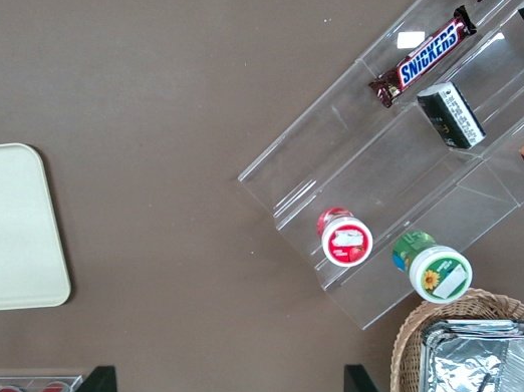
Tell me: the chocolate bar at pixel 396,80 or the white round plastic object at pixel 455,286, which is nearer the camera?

Weighing the chocolate bar at pixel 396,80 against the white round plastic object at pixel 455,286 for camera distance, the nearer is the white round plastic object.

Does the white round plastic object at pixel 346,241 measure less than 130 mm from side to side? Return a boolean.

true

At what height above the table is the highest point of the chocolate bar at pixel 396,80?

Measured up from the table, the highest point of the chocolate bar at pixel 396,80 is at 52 mm.

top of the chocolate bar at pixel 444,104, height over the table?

Measured up from the table, the highest point of the chocolate bar at pixel 444,104 is at 143 mm.

